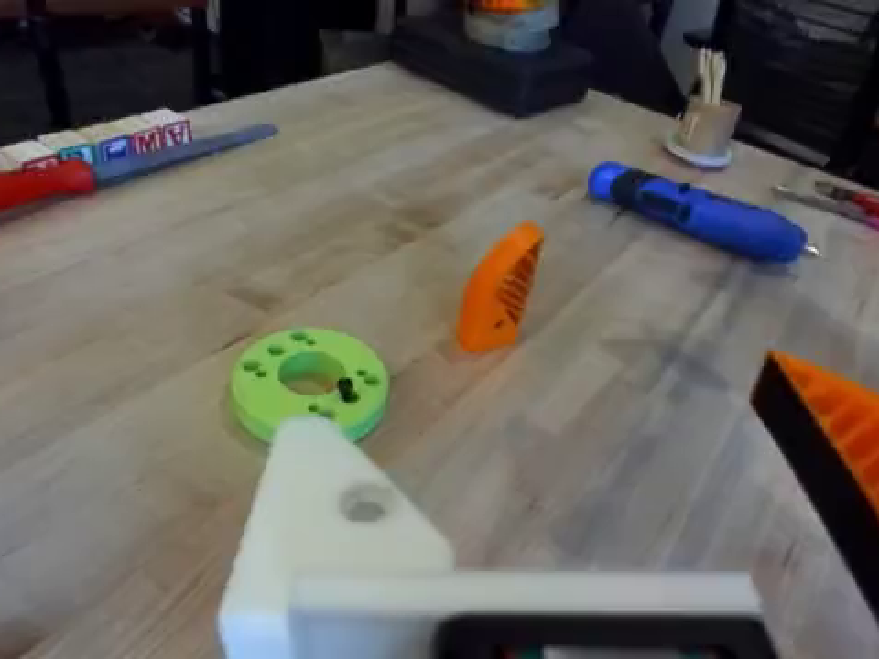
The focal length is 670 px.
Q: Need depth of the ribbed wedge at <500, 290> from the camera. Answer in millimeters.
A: The depth is 426 mm.
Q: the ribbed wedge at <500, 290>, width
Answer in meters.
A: The ribbed wedge at <500, 290>: about 0.043 m.
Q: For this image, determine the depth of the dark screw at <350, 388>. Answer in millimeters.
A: Close to 376 mm.
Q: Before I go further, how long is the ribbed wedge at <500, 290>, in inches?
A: Approximately 3.5 in.
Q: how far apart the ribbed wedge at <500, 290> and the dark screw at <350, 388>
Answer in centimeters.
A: 11.8 cm
